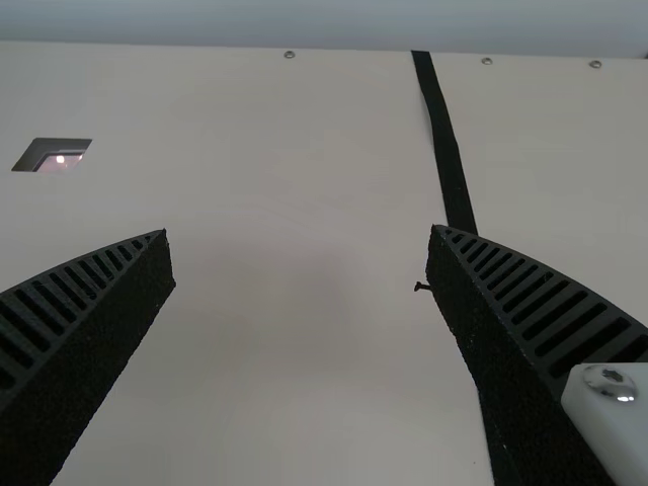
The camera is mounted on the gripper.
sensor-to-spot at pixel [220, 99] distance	0.47 m.
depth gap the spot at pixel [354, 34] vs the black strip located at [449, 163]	0.17 m.
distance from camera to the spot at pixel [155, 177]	0.39 m.
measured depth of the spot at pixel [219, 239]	0.34 m.
